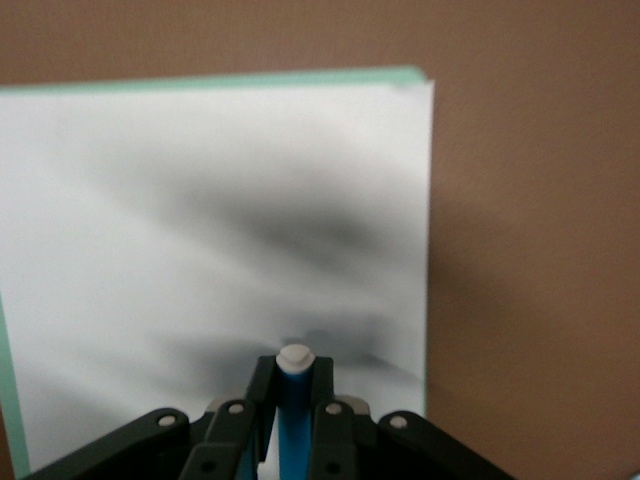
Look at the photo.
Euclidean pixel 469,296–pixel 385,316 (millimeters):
42
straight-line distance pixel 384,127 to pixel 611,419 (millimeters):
191
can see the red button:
no
